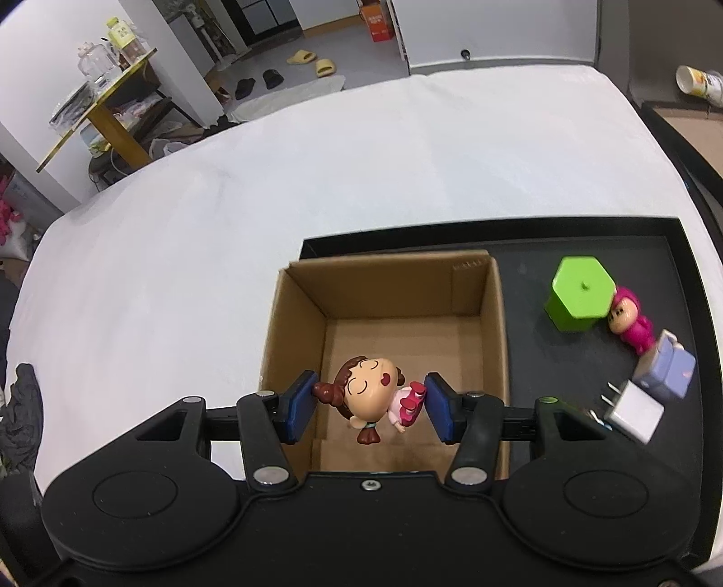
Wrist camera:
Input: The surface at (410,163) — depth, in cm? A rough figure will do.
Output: ~38 centimeters
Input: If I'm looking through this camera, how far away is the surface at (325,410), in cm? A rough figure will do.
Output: ~26 centimeters
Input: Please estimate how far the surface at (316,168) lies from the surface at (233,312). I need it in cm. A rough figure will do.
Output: ~22 centimeters
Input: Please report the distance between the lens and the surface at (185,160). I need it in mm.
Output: ~582 millimeters
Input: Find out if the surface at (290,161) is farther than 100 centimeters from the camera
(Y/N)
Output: N
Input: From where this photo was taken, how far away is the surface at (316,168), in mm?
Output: ~431 millimeters
